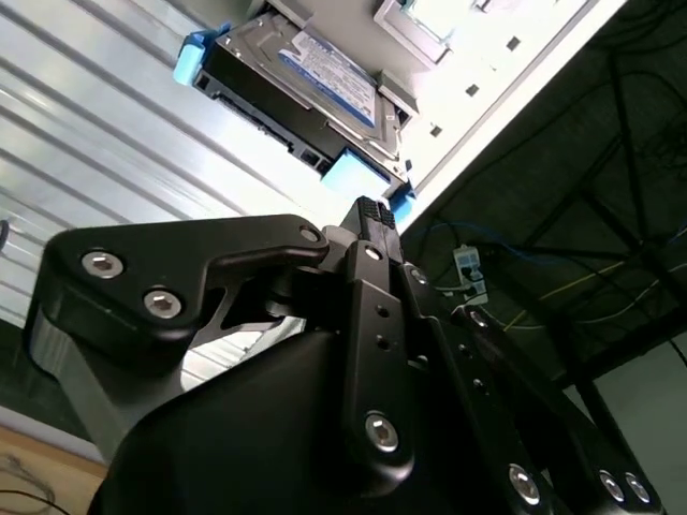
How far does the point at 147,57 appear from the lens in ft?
1.038

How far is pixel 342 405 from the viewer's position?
0.222 feet

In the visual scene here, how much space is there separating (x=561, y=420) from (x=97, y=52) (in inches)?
14.74

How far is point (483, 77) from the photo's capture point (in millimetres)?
312

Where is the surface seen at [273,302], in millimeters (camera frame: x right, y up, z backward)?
(-18, -12, -109)

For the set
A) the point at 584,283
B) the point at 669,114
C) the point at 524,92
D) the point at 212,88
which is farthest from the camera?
the point at 584,283

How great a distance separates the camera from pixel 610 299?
4.645 feet

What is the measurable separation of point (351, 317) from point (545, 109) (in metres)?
1.209

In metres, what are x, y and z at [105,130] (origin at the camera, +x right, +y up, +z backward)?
(-0.197, 0.104, -0.350)

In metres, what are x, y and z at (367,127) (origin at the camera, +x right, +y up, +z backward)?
(0.013, 0.064, -0.212)

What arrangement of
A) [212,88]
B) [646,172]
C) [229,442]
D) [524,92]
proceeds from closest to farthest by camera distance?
[229,442] < [212,88] < [524,92] < [646,172]

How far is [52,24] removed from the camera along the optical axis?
0.307 metres

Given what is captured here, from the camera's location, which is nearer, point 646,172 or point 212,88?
point 212,88

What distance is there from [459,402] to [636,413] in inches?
64.90

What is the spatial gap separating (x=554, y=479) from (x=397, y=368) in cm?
4.3

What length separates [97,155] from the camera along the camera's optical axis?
0.363 meters

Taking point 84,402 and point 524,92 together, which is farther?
point 524,92

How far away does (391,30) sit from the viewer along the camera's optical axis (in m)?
0.281

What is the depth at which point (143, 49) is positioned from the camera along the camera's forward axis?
31.4cm

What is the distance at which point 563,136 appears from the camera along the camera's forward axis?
1135mm

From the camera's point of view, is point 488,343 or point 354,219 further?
point 354,219

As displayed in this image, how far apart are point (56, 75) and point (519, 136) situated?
1.093 metres

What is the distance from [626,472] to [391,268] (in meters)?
0.073
